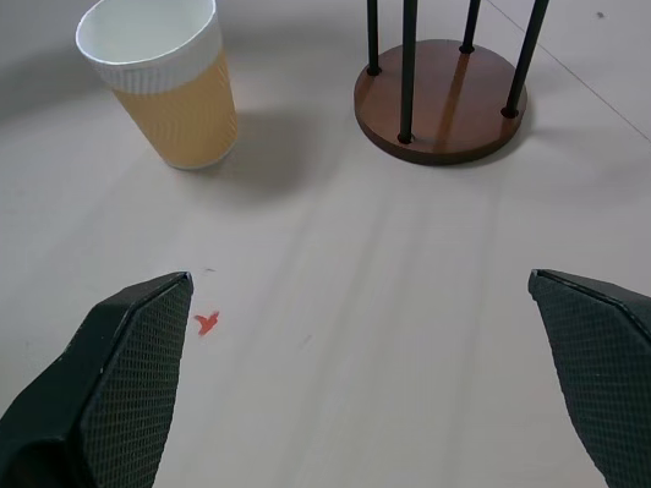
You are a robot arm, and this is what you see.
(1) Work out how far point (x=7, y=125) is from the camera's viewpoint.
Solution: In this image, the depth of point (x=7, y=125) is roughly 32.9 cm.
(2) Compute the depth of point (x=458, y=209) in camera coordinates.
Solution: Relative to the camera, point (x=458, y=209) sits at a depth of 26.6 cm.
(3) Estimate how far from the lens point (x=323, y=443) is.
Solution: From where the picture was taken, point (x=323, y=443) is about 20.6 cm away.
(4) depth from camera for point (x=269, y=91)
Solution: The scene depth at point (x=269, y=91) is 32.7 cm.
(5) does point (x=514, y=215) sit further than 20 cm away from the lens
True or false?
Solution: True
